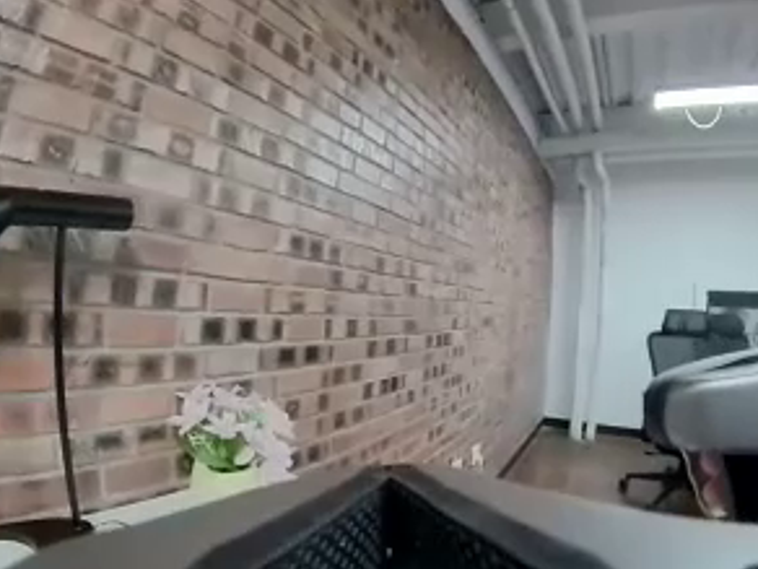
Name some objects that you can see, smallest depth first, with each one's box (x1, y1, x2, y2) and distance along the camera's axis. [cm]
- potted pink flower: [171, 382, 293, 496]; 54.5 cm
- black office chair: [618, 309, 750, 512]; 201.8 cm

